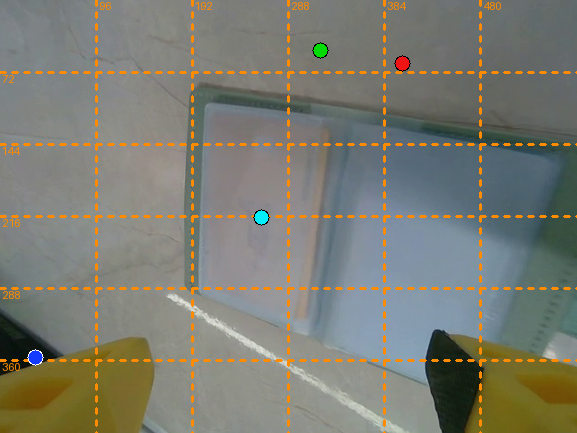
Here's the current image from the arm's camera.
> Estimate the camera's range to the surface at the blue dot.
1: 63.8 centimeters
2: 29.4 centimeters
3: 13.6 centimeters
2: 29.4 centimeters
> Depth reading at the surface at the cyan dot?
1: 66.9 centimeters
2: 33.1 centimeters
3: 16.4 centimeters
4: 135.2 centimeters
3: 16.4 centimeters
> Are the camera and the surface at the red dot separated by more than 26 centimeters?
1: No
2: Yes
1: No
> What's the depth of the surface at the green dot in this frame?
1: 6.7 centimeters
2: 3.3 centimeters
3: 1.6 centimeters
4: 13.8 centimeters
4: 13.8 centimeters
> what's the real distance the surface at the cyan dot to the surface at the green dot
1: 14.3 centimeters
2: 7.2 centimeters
2: 7.2 centimeters
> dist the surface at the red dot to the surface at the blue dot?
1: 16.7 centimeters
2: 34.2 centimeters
2: 34.2 centimeters
